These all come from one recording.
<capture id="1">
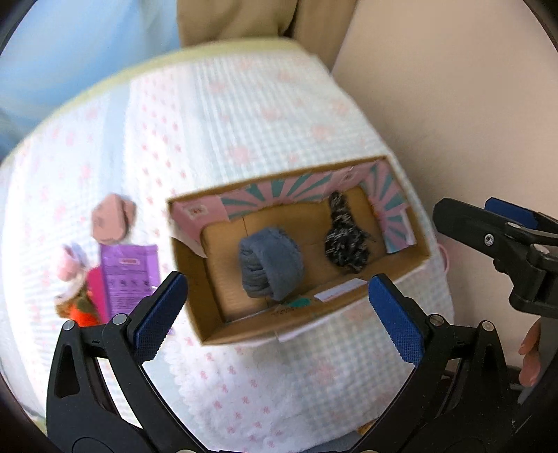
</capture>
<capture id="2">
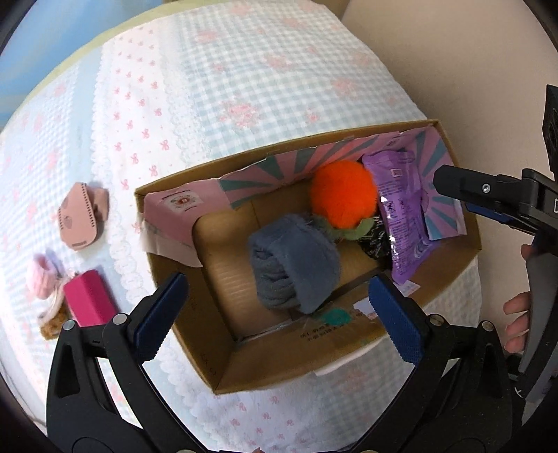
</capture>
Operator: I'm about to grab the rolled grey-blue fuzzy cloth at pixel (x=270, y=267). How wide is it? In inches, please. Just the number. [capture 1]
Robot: 3.0
